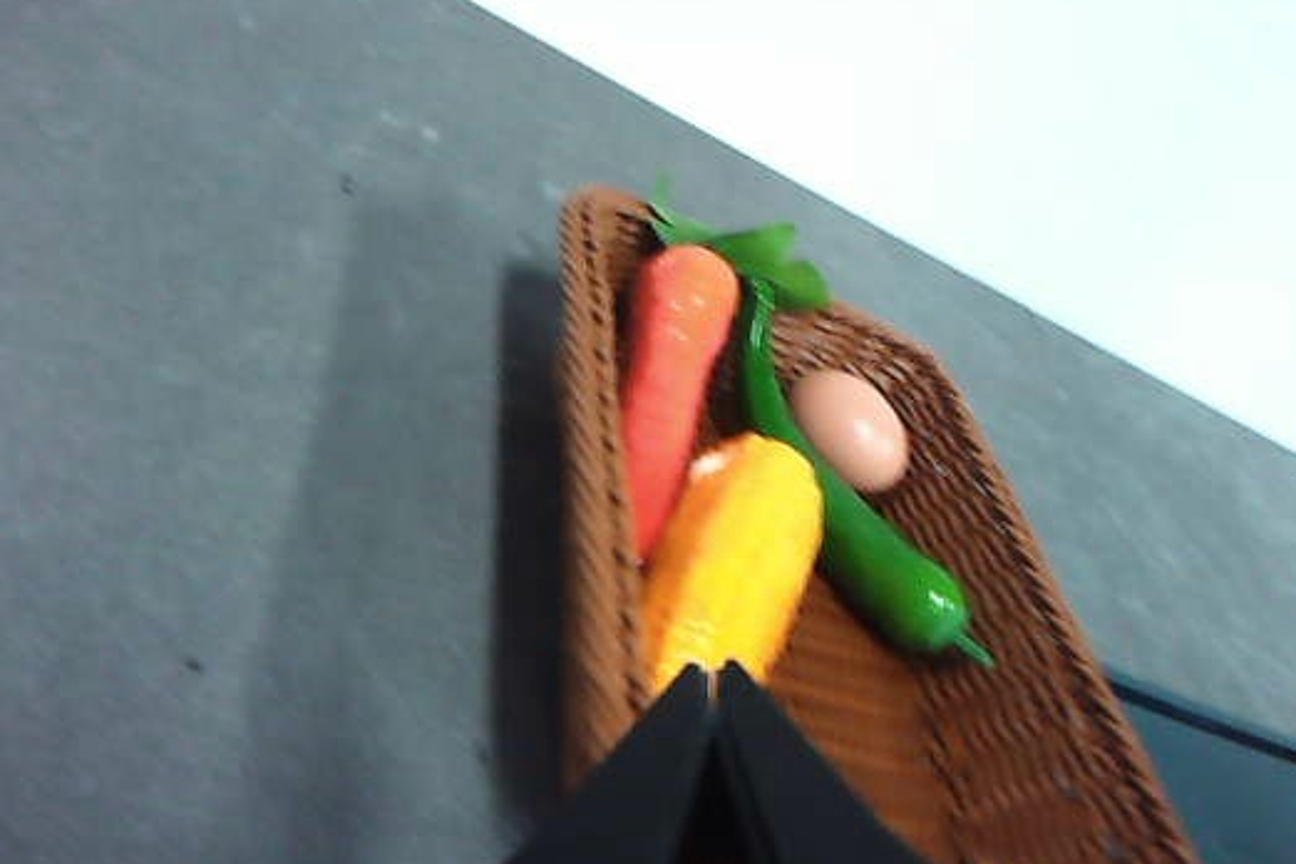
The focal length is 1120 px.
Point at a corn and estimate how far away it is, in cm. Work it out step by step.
Pixel: (733, 557)
Endpoints: (657, 550), (797, 601)
Size in pixels = √((797 - 657)² + (601 - 550)²) = 149 px
True size ≈ 4.4 cm
Distance = focal length × true size / size in pixels = 1120 × 4.4 / 149 = 33.1 cm
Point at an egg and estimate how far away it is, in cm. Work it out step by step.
Pixel: (850, 428)
Endpoints: (809, 374), (898, 478)
Size in pixels = √((898 - 809)² + (478 - 374)²) = 137 px
True size ≈ 5.7 cm
Distance = focal length × true size / size in pixels = 1120 × 5.7 / 137 = 46.6 cm
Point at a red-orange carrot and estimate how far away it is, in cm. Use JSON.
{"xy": [671, 386], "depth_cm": 38.6}
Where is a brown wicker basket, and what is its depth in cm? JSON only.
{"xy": [1031, 820], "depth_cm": 35.4}
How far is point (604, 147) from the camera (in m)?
0.652
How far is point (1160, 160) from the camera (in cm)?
85.1
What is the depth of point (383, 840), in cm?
26.4
